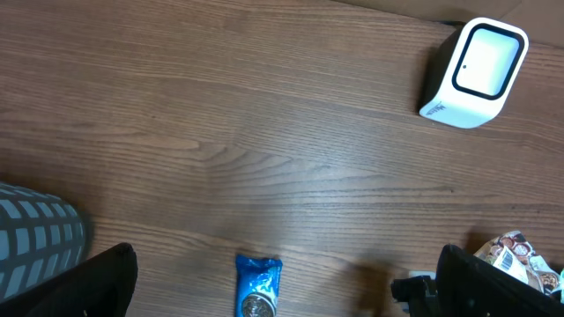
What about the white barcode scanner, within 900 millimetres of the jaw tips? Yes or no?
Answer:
Yes.
